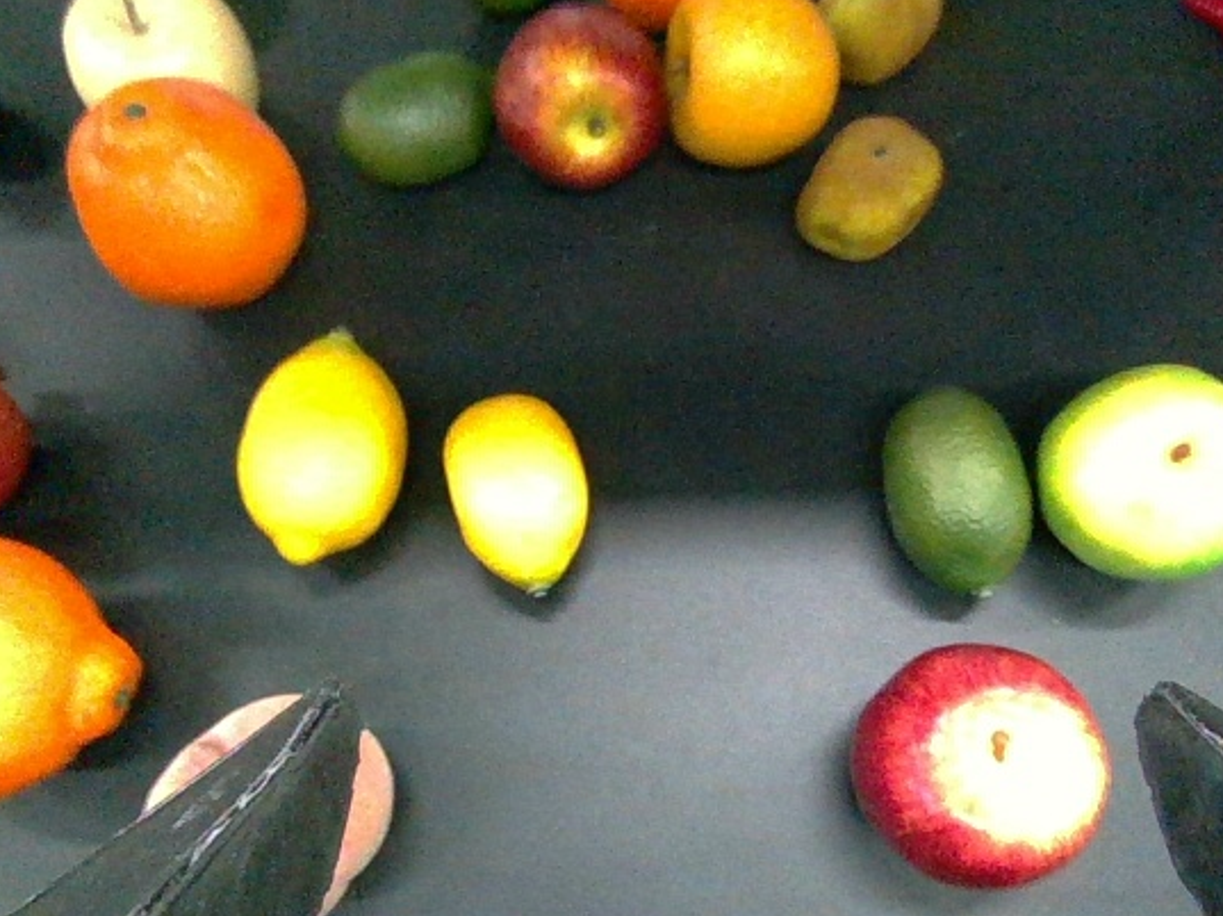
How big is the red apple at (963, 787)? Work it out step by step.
True size ~ 7.9 cm
Opposite edges: (899, 852), (1070, 681)
Size in the image = sqrt((1070 - 899)**2 + (852 - 681)**2) = 242 px
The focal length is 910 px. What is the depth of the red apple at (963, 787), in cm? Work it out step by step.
Distance from the camera = focal length * true size / size in the image = 910 * 7.9 / 242 = 29.7 cm
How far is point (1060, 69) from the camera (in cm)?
46.0
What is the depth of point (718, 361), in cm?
40.5
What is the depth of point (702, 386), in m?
0.40
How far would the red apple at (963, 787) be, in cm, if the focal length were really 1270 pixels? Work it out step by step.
Distance from the camera = focal length * true size / size in the image = 1270 * 7.9 / 242 = 41.5 cm
